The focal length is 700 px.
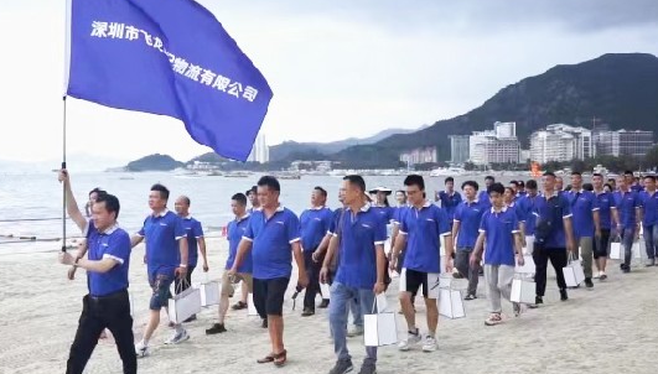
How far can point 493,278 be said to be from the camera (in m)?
10.4

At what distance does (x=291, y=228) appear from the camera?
8.88 metres

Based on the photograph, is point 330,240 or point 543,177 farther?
point 543,177

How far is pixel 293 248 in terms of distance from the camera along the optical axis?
27.8 feet

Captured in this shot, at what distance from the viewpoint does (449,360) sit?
26.5ft

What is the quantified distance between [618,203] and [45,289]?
1227 cm

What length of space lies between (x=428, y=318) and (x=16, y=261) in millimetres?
14235

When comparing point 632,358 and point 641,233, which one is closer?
point 632,358

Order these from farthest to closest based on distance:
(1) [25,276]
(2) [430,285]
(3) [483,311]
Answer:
1. (1) [25,276]
2. (3) [483,311]
3. (2) [430,285]

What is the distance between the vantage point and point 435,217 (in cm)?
878

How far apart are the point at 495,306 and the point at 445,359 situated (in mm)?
2469

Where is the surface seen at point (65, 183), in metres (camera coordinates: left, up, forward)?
(2.34, 0.03, 6.06)

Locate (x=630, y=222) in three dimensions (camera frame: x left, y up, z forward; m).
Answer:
(-6.59, -0.77, 15.89)

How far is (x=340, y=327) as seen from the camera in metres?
7.43

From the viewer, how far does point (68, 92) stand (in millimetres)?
7124

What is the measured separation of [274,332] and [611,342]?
416 centimetres

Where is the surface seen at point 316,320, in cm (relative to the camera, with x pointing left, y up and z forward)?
(21, -209, 1106)

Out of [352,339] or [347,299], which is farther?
[352,339]

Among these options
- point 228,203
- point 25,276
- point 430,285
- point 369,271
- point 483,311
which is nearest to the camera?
point 369,271

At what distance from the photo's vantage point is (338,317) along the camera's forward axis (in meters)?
7.45

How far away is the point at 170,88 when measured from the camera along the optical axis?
8436 mm

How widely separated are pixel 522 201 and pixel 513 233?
1.66m

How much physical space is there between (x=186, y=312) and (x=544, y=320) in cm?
519
